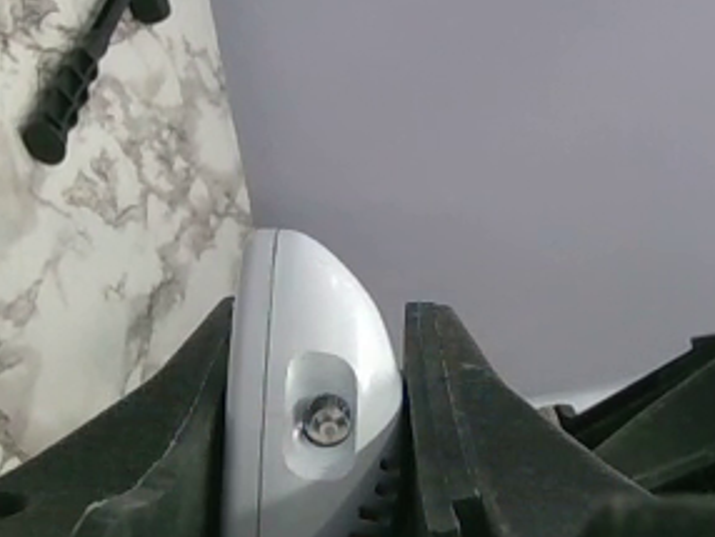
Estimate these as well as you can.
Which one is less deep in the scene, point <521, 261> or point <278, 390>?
Point <278, 390> is in front.
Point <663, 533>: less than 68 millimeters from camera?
Yes.
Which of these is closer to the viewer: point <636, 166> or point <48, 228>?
Point <48, 228> is in front.
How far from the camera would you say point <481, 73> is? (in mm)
Looks like 788 millimeters.
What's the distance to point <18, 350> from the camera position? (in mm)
406 millimeters, roughly.
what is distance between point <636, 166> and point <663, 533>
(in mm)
It's about 788 millimeters.
